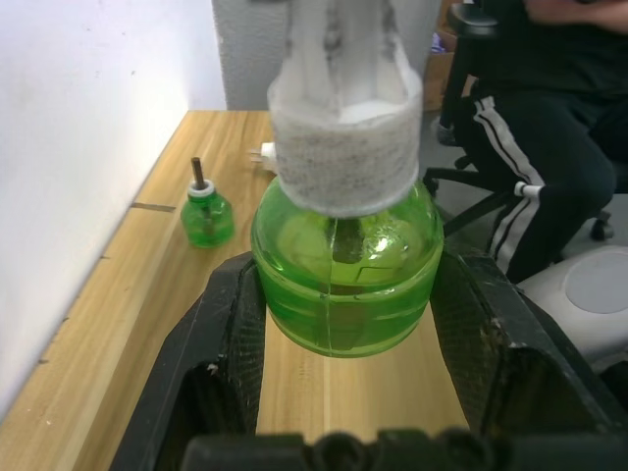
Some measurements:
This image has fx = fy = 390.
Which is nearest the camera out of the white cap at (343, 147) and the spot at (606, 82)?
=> the white cap at (343, 147)
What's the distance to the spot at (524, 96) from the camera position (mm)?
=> 913 mm
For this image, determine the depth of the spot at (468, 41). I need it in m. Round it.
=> 0.95 m
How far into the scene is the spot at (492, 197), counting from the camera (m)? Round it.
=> 1.00 m
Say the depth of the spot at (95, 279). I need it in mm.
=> 322 mm
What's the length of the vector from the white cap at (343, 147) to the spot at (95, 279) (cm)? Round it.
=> 33 cm
